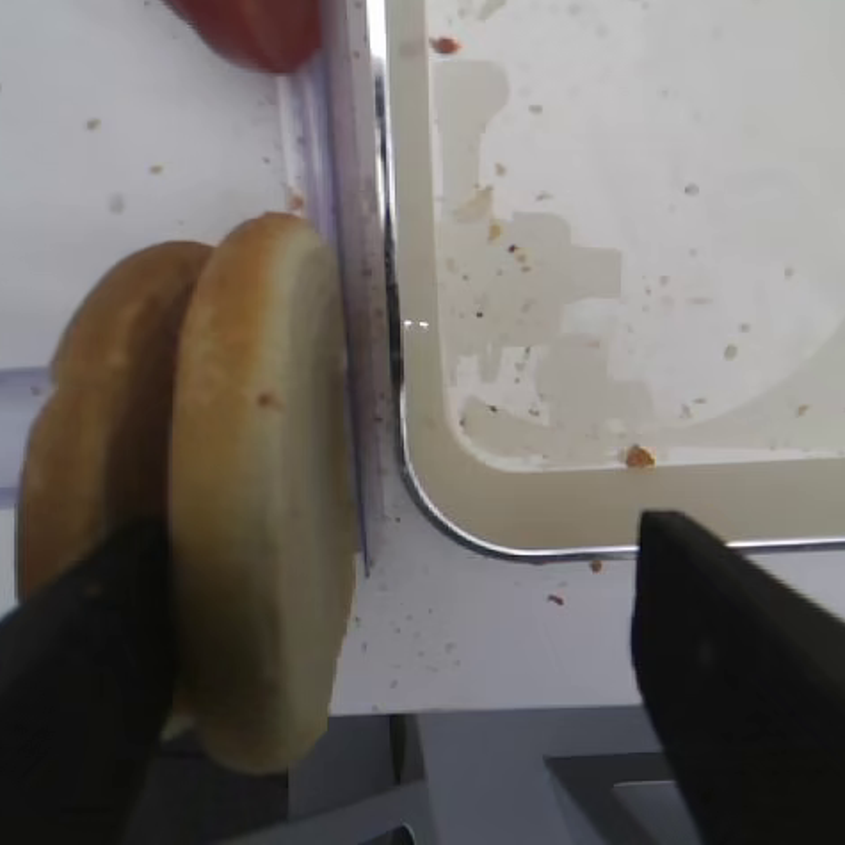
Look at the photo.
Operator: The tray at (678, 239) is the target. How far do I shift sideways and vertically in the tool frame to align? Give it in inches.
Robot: right by 2.4, up by 1.1
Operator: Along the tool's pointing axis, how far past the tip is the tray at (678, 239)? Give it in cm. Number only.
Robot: 8.9
